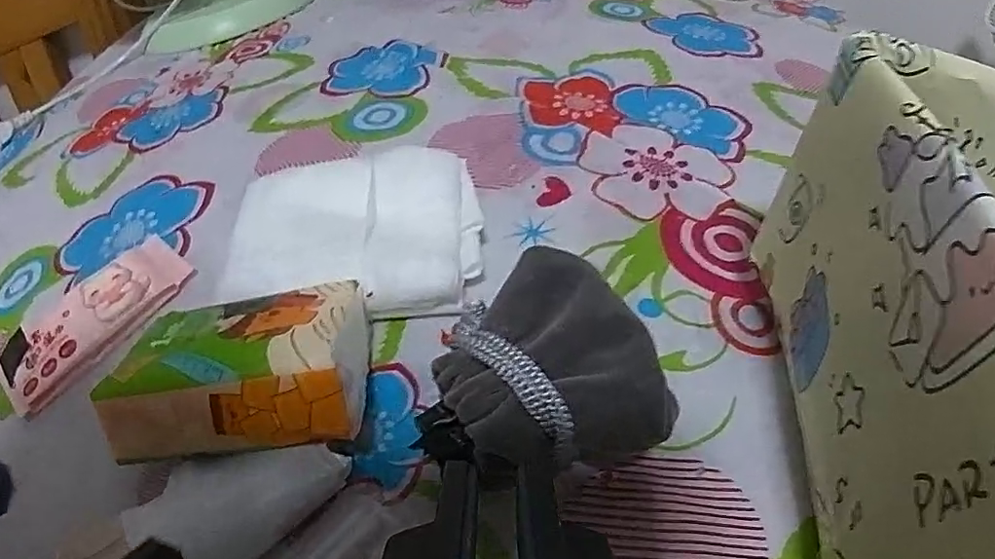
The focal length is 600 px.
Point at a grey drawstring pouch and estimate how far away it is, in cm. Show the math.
Location: (553, 371)
Endpoints: (463, 425), (638, 319)
Size in pixels = sqrt((638 - 463)**2 + (425 - 319)**2) = 205 px
Actual size ~ 4.8 cm
Depth = focal length * actual size / size in pixels = 600 * 4.8 / 205 = 14.0 cm
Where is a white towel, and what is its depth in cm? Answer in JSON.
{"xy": [396, 222], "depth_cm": 19.6}
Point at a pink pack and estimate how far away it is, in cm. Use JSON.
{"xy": [120, 297], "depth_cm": 20.0}
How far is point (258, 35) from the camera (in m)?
0.40
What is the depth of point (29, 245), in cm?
24.4
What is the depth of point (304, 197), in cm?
20.5
